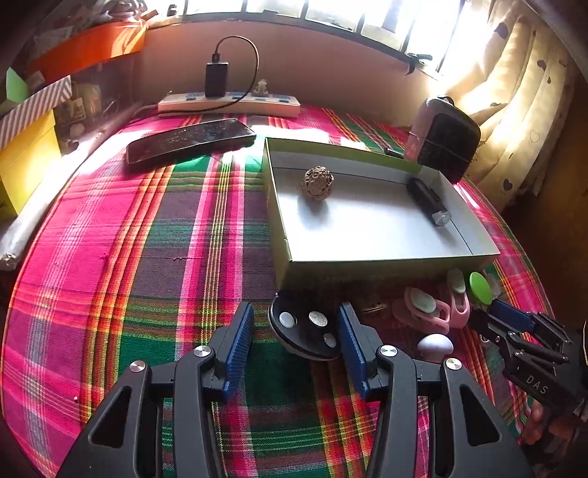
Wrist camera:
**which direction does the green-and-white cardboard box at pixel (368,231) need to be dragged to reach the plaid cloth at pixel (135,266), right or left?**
left

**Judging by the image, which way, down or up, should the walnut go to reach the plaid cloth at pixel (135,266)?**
down

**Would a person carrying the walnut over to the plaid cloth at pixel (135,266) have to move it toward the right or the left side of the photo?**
left

